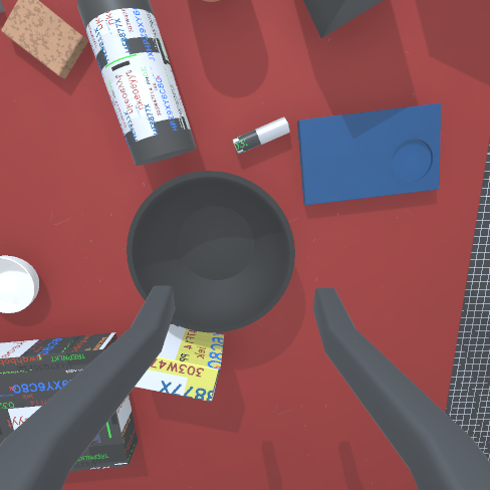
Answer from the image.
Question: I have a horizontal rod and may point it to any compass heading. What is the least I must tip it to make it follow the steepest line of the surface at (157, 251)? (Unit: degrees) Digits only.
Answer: 49

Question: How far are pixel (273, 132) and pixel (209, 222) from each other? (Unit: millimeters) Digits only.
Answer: 101

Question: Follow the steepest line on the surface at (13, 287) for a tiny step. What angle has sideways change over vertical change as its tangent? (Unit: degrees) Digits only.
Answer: 90

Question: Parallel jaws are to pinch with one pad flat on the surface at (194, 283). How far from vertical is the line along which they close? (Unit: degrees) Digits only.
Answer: 41

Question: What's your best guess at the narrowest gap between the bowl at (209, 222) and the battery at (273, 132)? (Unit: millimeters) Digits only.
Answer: 30

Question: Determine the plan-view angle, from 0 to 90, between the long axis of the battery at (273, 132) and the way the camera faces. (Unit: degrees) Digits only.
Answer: 68

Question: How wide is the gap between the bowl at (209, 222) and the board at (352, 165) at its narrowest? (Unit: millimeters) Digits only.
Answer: 34

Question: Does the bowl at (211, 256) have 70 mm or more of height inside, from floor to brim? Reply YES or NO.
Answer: NO.

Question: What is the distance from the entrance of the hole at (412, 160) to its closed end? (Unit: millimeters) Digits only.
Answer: 3

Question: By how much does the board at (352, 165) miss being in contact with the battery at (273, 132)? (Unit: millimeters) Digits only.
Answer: 9

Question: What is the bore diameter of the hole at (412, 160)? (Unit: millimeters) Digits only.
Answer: 38

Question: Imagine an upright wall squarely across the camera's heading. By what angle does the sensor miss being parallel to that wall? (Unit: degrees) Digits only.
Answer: 76

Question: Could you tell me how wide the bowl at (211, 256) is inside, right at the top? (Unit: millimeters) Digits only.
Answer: 132

